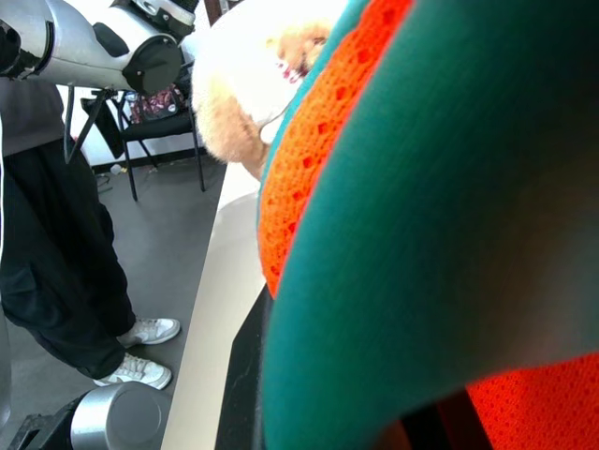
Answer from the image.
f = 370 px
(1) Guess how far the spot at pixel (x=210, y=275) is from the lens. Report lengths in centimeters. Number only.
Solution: 45.4
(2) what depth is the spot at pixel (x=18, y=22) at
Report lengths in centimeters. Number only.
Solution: 25.5
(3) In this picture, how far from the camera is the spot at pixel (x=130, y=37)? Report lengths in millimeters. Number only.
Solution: 321
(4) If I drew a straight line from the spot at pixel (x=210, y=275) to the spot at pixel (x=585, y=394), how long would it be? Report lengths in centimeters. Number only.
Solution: 40.9
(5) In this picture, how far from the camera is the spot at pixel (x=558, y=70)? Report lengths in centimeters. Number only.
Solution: 5.2
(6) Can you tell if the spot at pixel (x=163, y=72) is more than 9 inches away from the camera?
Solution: Yes.
